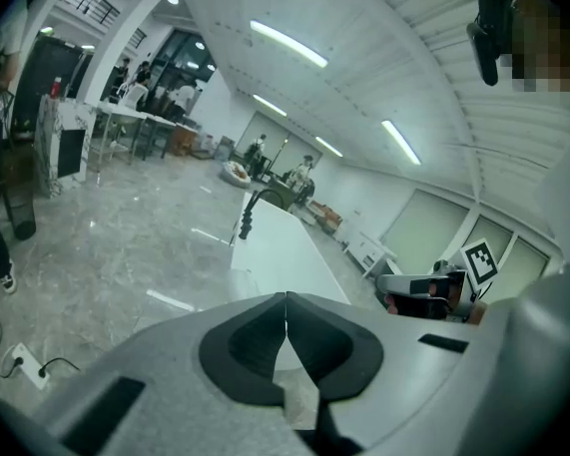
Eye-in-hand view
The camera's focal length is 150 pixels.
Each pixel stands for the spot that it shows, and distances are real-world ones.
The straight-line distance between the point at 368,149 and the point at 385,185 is 122.6 centimeters.
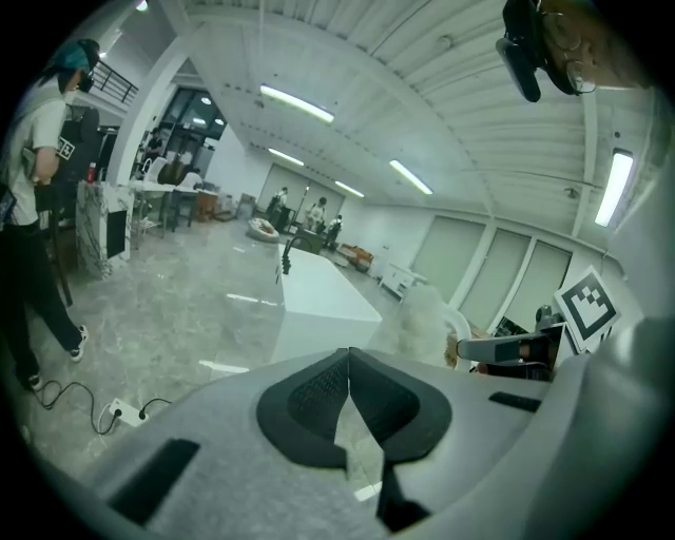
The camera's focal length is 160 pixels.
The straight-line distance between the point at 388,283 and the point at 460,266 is 187.2 centimeters.
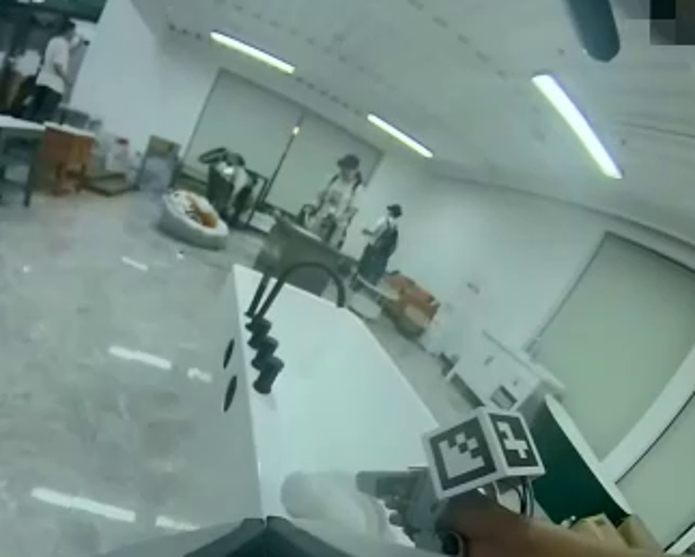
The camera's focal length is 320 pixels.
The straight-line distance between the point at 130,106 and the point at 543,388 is 677.6 centimeters.
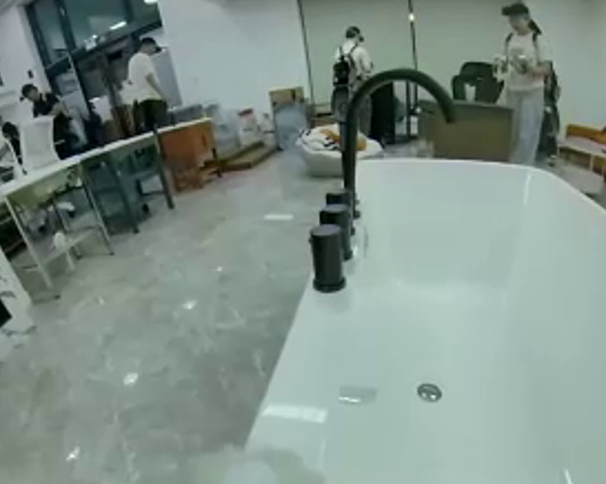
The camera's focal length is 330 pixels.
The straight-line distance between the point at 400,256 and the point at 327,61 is 519.1 centimeters.
